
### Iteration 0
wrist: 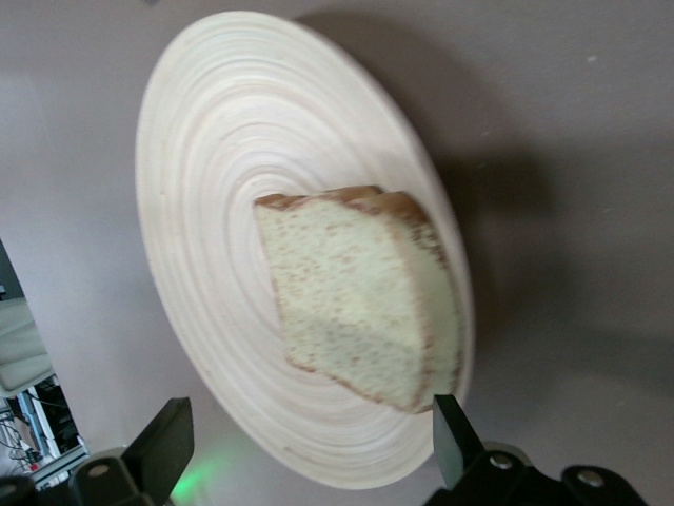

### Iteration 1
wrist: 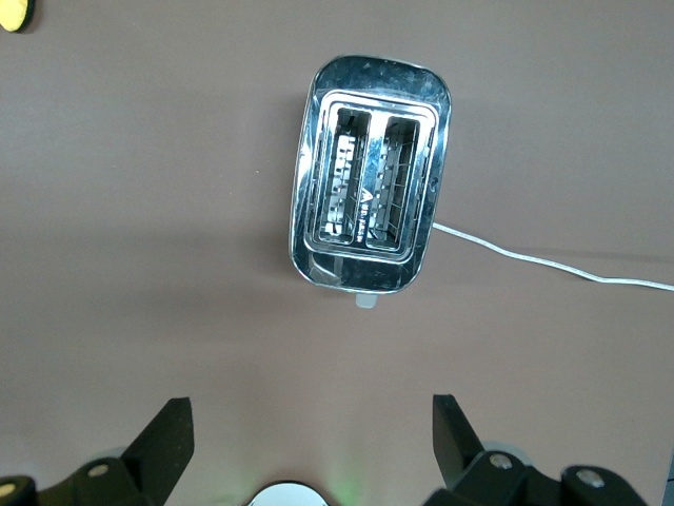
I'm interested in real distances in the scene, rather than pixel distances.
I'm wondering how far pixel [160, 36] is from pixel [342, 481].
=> Approximately 75.5 cm.
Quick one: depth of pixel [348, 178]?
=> 55.3 cm.
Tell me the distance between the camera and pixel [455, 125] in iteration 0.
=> It's about 19.1 cm away.
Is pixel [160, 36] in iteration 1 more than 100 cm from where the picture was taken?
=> No.
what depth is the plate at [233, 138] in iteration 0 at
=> That's 27.0 cm.
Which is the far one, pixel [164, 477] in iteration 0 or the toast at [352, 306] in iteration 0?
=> The toast at [352, 306] in iteration 0.
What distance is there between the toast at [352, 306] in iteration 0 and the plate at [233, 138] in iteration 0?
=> Roughly 14.5 cm.
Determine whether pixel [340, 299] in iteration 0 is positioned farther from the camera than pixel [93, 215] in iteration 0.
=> No.
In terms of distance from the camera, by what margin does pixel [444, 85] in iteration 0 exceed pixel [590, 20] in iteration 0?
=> About 4.3 cm.
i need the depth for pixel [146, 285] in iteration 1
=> Roughly 62.8 cm.
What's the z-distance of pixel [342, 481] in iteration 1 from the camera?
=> 70.2 cm from the camera.
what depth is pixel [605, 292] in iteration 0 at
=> Somewhere near 16.9 cm.
